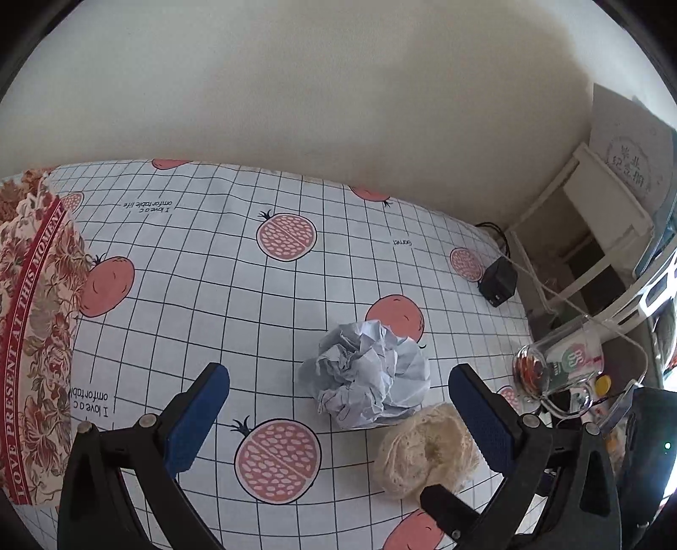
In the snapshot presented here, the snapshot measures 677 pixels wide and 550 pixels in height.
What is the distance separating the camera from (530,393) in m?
0.250

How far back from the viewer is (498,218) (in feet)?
1.570

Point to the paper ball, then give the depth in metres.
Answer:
(366, 375), 0.154 metres

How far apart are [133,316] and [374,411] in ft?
0.672

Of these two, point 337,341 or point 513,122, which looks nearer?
point 337,341

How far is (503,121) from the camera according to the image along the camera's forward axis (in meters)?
0.292

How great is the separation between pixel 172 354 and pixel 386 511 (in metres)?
0.217

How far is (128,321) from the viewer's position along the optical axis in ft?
0.549

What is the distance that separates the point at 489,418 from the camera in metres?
0.070

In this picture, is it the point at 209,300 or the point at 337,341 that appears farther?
the point at 209,300

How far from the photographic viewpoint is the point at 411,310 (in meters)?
0.271

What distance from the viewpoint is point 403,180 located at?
1.354ft

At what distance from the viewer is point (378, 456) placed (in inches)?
5.96

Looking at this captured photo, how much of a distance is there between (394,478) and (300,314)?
0.154 meters

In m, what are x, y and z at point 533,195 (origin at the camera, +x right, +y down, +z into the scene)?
(0.421, -0.205, 0.411)

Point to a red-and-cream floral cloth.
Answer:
(34,339)

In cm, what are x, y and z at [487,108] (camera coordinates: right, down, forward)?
(23.4, -28.4, 27.9)

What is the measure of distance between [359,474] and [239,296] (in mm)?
181
